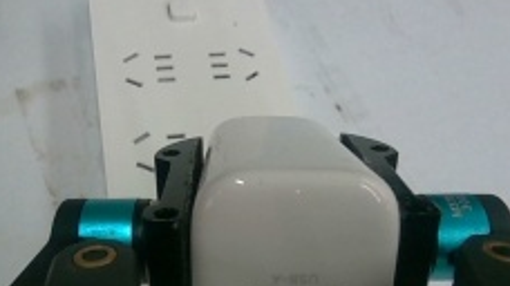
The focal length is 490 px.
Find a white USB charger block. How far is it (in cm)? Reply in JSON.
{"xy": [296, 217], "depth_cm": 7.7}
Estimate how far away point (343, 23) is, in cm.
29.0
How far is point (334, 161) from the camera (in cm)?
8.2
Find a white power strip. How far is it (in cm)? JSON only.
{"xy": [189, 65], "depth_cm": 22.1}
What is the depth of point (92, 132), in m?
0.232
